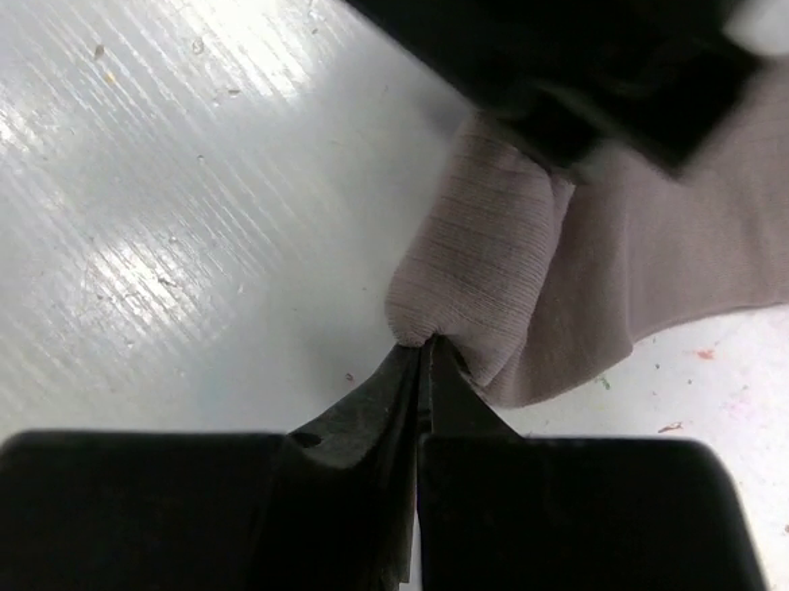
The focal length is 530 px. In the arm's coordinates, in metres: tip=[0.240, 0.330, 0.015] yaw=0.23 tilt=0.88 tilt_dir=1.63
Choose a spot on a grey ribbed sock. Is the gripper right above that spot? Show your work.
Grey ribbed sock: pixel (472, 255)
Going straight down, the gripper lands at: (419, 341)
Error right in the picture ≈ 0.011 m
Error up in the picture ≈ 0.024 m
Picture right, in the arm's axes = (cos(yaw), sin(yaw)) = (cos(0.23), sin(0.23)) = (0.974, 0.228)
Picture up, in the arm's axes = (-sin(yaw), cos(yaw)) = (-0.228, 0.974)
Move = error right · picture right + error up · picture up = 0.011 · (0.974, 0.228) + 0.024 · (-0.228, 0.974) = (0.005, 0.026) m
Target = tip + move = (0.240, 0.330) + (0.005, 0.026) = (0.245, 0.356) m
Length of the move = √(0.005² + 0.026²) = 0.026 m
Lined up (within 0.02 m)? 0.026 ≥ 0.02, so no
